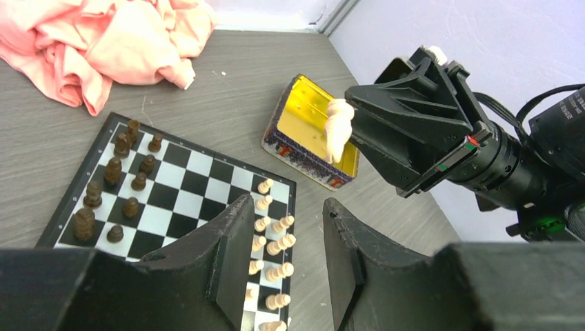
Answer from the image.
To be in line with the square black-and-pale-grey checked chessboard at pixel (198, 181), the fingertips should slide 12 cm left.
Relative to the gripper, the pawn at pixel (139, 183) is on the left.
